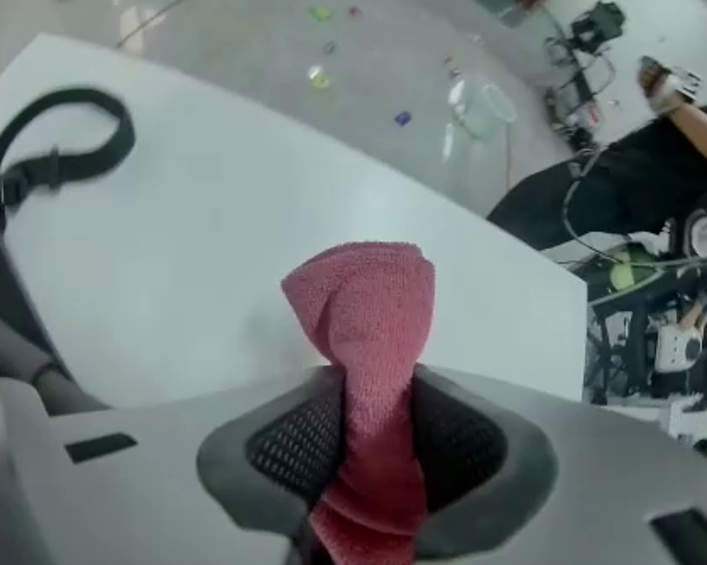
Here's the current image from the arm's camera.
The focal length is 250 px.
> The cloth @ (x=367, y=303) — depth? I need it in mm.
96
> Does pixel (x=416, y=329) lie farther from the camera than pixel (x=570, y=56)? True or false?
false
> Estimate depth: pixel (x=521, y=56). I need it in mm.
1808
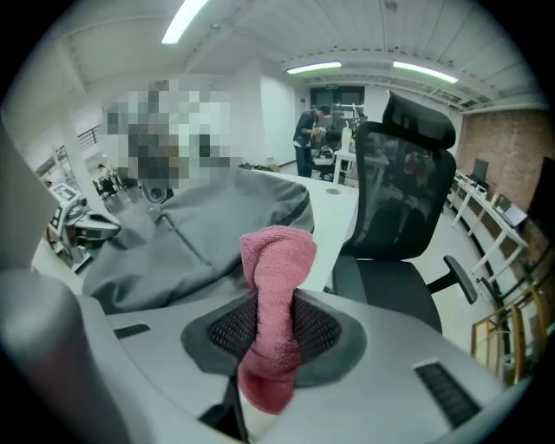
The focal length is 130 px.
> The pink cloth @ (x=277, y=259) — depth? I need it in mm.
90
> Does pixel (x=325, y=218) lie farther from the camera than pixel (x=284, y=145)? True or false?
false
> Estimate depth: pixel (x=342, y=194). I need it in mm.
441
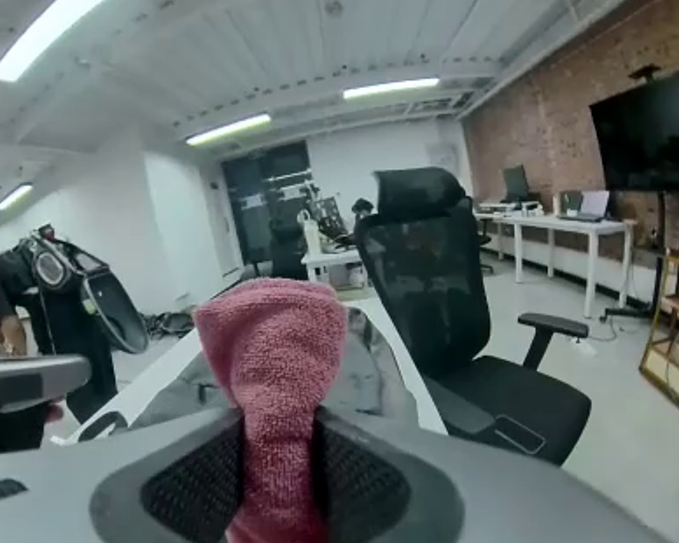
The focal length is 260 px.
> The cloth @ (x=277, y=349) — depth? I need it in mm.
88
> Does pixel (x=322, y=119) lie farther from the camera than pixel (x=126, y=153)? True or false?
true
> Estimate depth: pixel (x=67, y=125). I need it in mm.
1877
